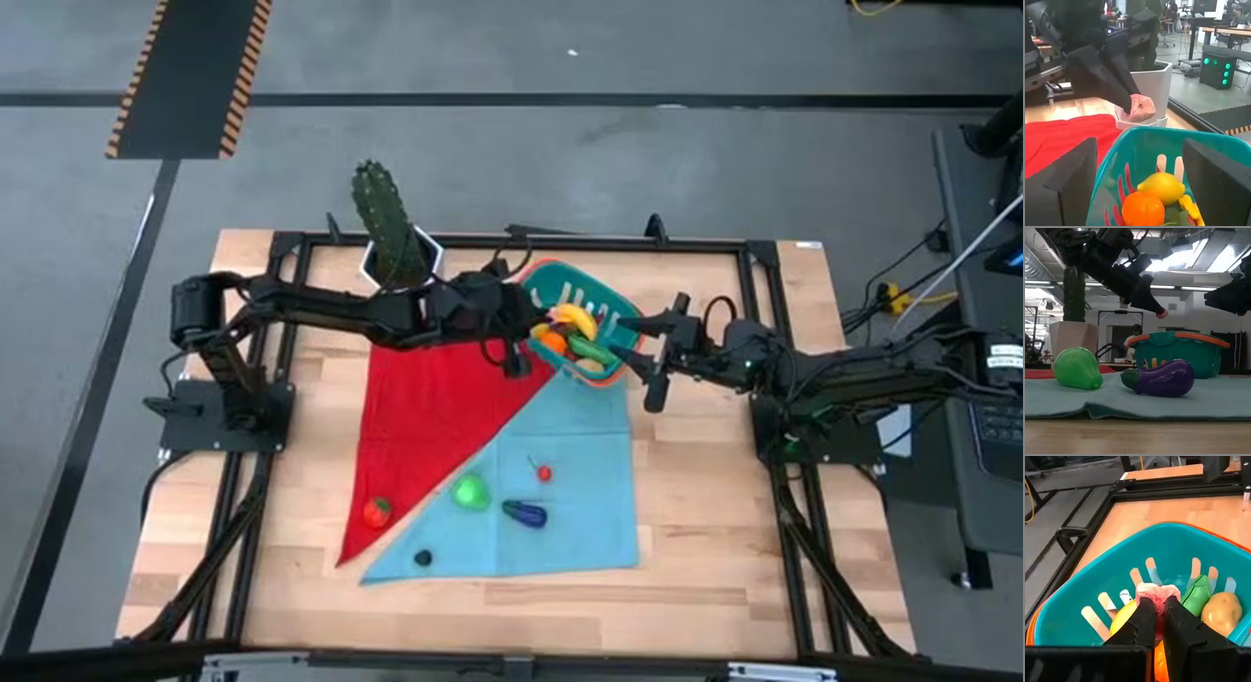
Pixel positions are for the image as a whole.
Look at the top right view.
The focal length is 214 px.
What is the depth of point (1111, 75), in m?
0.23
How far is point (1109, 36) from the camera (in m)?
0.24
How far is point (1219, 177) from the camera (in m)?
0.07
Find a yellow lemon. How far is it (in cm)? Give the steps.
Position in the image: (1166, 187)
Endpoints: (1147, 178), (1182, 196)
Size in the image = √((1182 - 1147)² + (196 - 178)²) = 39 px
Real size ≈ 5.0 cm
Distance = focal length × real size / size in the image = 214 × 5.0 / 39 = 27.4 cm
